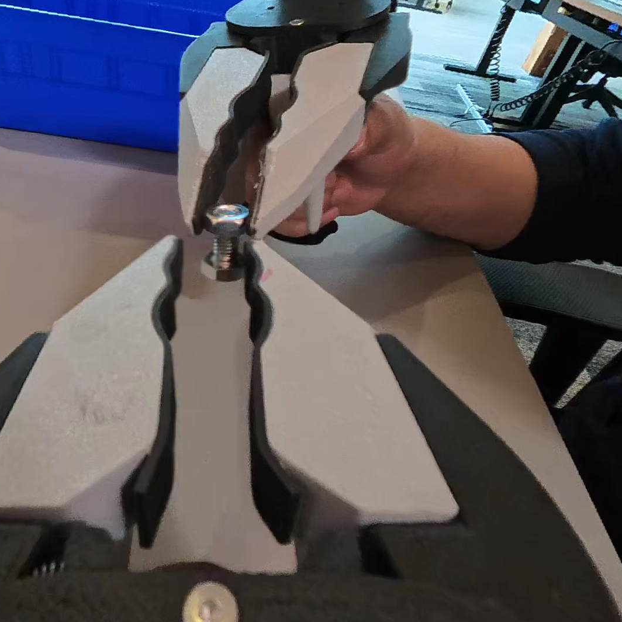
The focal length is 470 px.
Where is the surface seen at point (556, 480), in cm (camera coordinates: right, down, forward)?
(11.1, 7.9, 25.8)

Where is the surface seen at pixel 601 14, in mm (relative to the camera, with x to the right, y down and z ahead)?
(1071, -1150, 2011)

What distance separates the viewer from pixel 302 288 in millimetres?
110

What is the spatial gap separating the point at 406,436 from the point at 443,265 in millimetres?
310

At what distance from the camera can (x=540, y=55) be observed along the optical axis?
4042 millimetres

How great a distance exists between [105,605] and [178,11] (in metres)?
0.578

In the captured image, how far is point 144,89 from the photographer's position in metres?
0.350

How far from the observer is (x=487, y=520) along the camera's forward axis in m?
0.070

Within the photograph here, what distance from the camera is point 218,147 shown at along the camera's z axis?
5.84 inches

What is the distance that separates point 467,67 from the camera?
154.54 inches

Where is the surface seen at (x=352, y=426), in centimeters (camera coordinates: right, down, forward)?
(0.5, 1.8, 7.9)

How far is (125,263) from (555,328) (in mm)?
448

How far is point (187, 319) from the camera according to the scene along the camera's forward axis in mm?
265

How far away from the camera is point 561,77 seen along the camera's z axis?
2.403 metres

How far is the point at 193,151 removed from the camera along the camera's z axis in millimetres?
149
